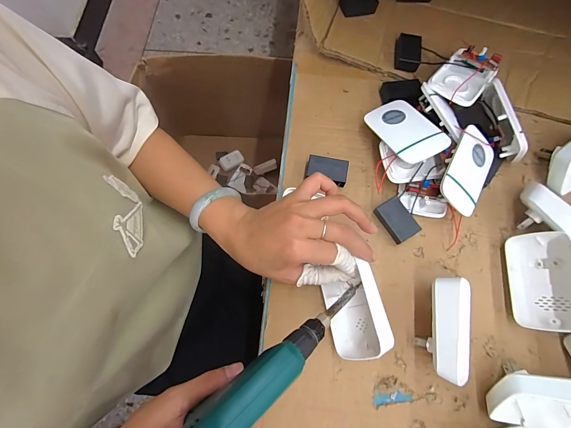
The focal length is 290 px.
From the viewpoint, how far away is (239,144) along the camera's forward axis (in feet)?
4.032

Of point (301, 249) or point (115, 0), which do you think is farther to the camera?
point (115, 0)

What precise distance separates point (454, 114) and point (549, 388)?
0.939 ft

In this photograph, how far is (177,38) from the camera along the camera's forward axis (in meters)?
1.383

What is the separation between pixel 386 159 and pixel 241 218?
0.180 meters

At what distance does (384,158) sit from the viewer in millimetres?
342

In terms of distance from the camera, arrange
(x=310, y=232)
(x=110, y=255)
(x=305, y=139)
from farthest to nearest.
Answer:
(x=305, y=139)
(x=310, y=232)
(x=110, y=255)

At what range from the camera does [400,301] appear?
1.061 feet

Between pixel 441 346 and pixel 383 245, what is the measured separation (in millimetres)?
114

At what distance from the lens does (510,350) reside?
0.308 m

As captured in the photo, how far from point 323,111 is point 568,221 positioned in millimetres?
294

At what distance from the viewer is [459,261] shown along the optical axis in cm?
33.6

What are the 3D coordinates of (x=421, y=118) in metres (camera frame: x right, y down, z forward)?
(0.159, -0.112, 0.344)

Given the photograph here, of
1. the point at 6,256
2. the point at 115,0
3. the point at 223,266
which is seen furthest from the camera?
the point at 115,0

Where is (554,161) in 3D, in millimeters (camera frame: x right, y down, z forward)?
(308, -60, 337)

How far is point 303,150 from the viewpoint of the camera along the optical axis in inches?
14.79

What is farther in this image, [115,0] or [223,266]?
[115,0]

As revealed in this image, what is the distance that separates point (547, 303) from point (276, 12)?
63.09 inches

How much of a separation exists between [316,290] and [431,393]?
0.152 m

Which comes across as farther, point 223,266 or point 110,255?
point 223,266

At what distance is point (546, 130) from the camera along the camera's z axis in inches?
15.04

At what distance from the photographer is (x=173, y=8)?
1.446 m

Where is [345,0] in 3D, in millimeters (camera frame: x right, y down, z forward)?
(86, -304, 420)
